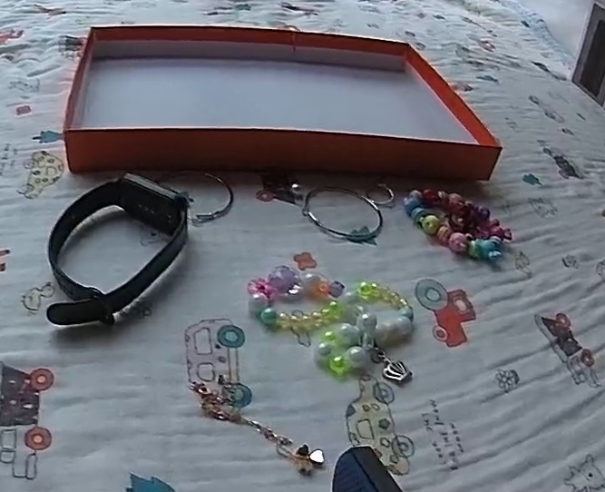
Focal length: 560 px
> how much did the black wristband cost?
there's no way to tell its price from the photo.
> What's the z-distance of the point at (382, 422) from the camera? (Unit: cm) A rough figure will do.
The point at (382, 422) sits about 23 centimeters away.
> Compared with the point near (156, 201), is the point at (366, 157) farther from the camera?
yes
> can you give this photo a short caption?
assorted bracelets and a black wristband lie beside an open orange box on a patterned cloth.
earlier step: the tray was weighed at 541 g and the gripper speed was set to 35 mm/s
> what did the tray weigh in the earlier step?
it weighed 541 g.
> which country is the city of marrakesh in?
morocco
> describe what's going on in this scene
an open, empty orange box with a white inside sits on a white cloth printed with colorful vehicles and other little drawings. in front of it are a black wristband, a few thin metal rings or bangles, some colorful beaded jewelry and a fine chain with a small charm. a dark blue tip, probably part of the gripper, pokes in at the bottom edge.
